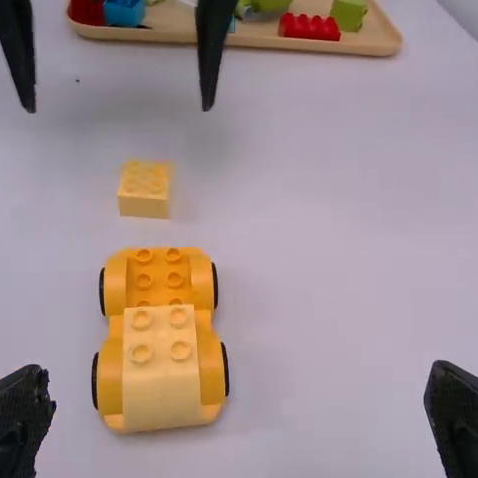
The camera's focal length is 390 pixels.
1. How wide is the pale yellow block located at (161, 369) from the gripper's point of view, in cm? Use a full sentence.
The pale yellow block located at (161, 369) measures 3.1 centimetres across.
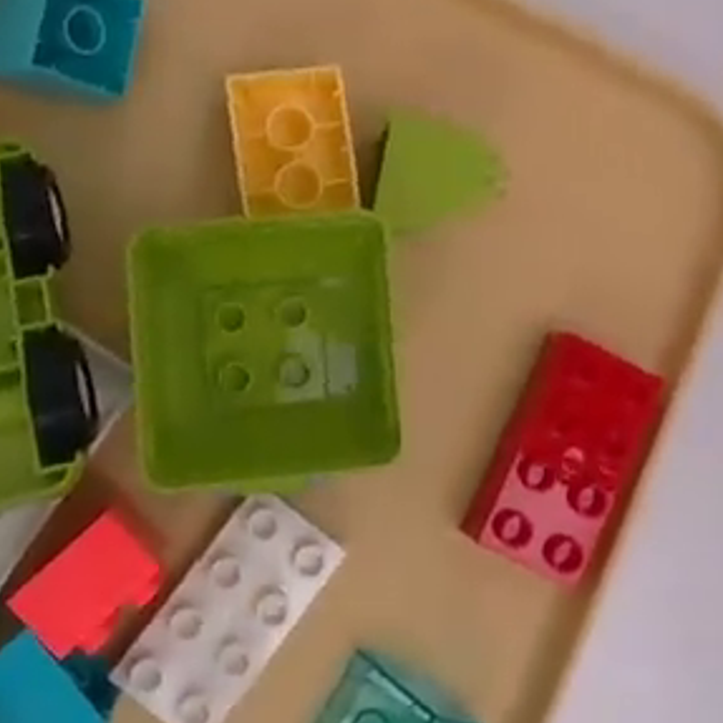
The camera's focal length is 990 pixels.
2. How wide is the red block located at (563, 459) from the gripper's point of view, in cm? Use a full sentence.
The red block located at (563, 459) measures 4.1 centimetres across.
